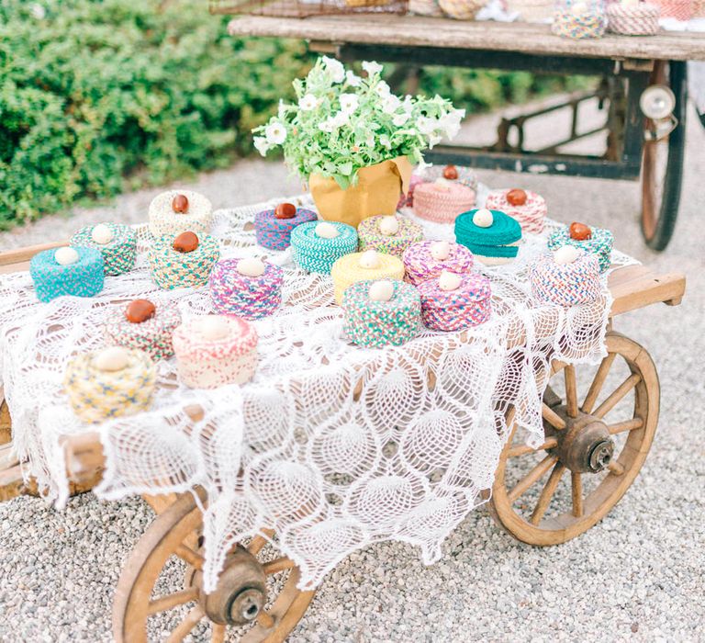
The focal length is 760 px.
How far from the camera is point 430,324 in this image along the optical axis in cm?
146

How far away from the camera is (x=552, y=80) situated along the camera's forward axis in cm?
559

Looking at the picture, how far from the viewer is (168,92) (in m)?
3.93

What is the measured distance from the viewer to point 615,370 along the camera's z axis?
2.60m

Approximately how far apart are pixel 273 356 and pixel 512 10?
2.10m

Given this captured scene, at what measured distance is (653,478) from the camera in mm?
2119

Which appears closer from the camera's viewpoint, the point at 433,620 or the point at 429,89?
the point at 433,620

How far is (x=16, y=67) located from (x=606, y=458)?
309 cm

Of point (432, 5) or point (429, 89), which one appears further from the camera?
point (429, 89)

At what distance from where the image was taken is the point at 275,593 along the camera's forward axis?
1.70 meters

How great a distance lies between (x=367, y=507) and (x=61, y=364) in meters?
0.60

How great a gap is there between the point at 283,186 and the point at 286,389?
115 inches

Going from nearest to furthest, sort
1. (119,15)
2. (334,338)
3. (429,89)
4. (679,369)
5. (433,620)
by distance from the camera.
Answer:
(334,338) < (433,620) < (679,369) < (119,15) < (429,89)

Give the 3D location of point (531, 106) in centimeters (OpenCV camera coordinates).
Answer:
(128, -154, 545)

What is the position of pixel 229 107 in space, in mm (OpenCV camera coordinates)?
(-684, -1196, 4262)

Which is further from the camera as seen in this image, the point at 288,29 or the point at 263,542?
the point at 288,29

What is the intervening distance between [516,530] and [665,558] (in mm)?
407

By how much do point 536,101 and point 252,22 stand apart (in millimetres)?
3196

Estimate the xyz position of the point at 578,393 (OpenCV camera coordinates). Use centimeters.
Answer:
(71, 23, 241)

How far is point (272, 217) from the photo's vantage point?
1.79 m

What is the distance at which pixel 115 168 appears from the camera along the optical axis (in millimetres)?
3781

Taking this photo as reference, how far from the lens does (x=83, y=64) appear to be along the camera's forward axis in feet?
12.0

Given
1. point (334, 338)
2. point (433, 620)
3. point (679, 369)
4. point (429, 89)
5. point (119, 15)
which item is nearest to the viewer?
point (334, 338)
